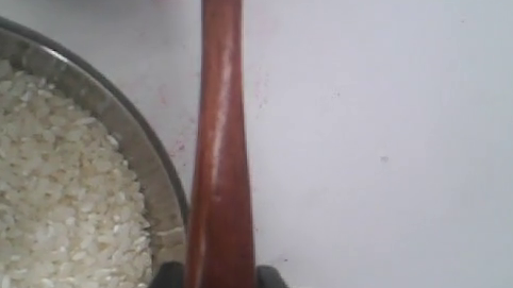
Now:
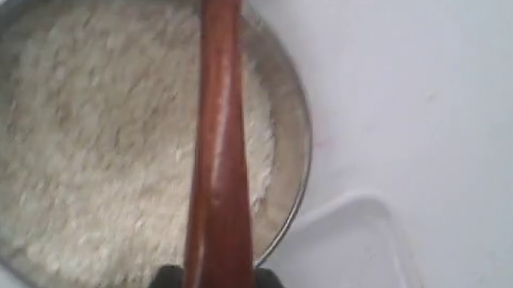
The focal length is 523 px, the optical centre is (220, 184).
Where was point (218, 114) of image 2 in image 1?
moved
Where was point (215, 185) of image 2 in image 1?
moved
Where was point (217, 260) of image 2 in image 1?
moved
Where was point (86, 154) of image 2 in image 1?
out of view
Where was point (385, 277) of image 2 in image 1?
out of view
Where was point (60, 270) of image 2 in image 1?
out of view
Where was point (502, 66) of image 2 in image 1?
[470, 110]
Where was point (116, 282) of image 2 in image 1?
out of view
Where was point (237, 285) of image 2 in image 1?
on the gripper
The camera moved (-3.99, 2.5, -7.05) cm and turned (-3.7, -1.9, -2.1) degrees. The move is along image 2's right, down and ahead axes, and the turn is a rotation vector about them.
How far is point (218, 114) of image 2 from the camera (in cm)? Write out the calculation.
Same point in image 1: it moved, so can't triangulate
Depth ≈ 9.9 cm
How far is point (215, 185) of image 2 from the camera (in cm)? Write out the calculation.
Same point in image 1: it moved, so can't triangulate
Depth ≈ 9.8 cm
